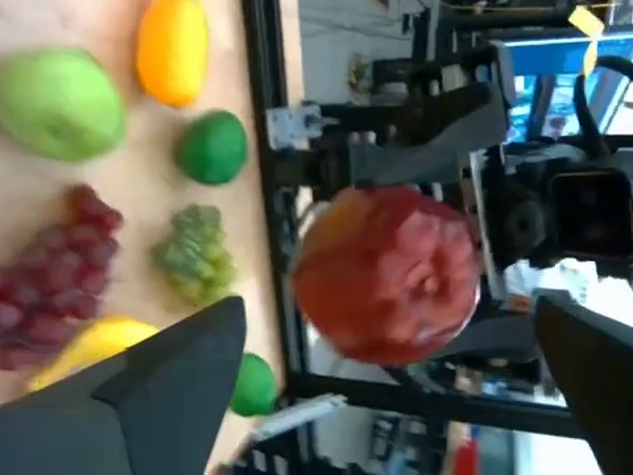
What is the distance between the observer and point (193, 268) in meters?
0.422

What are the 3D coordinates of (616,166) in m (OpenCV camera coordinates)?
(0.141, -0.033, 0.189)

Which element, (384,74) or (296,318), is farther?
(384,74)

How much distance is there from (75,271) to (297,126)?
42.6cm

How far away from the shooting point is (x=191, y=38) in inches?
15.16

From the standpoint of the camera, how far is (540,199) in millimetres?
213

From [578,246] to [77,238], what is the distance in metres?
0.321

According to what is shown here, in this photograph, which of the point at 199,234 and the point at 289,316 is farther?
the point at 289,316

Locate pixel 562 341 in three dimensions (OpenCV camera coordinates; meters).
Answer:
(0.053, 0.022, 0.088)

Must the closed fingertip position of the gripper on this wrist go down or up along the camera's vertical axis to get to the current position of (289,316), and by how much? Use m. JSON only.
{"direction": "down", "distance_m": 0.107}

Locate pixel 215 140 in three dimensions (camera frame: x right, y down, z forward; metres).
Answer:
(-0.097, -0.094, 0.424)

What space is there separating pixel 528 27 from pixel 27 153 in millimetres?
1229

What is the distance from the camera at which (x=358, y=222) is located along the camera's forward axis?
0.162 m

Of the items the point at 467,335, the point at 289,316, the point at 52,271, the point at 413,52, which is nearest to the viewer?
the point at 467,335

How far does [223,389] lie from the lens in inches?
3.68

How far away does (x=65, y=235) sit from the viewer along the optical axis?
31.4cm

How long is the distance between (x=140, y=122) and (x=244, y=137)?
0.100 meters

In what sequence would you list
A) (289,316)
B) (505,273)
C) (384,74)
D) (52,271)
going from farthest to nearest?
1. (384,74)
2. (289,316)
3. (52,271)
4. (505,273)

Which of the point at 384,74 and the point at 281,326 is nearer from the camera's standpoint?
the point at 281,326

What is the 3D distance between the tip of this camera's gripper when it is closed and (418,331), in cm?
4.4

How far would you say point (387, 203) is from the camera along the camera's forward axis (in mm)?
163

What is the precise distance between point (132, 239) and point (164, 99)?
0.421 feet

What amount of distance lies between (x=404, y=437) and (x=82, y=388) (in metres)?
4.763

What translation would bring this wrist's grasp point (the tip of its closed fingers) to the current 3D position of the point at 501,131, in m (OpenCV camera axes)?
(0.068, -0.070, 0.085)

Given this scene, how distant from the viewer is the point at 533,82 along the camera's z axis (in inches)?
47.07

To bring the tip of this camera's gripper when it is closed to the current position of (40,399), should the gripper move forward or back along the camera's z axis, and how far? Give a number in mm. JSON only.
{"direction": "back", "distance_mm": 47}

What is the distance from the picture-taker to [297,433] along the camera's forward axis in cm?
76.2
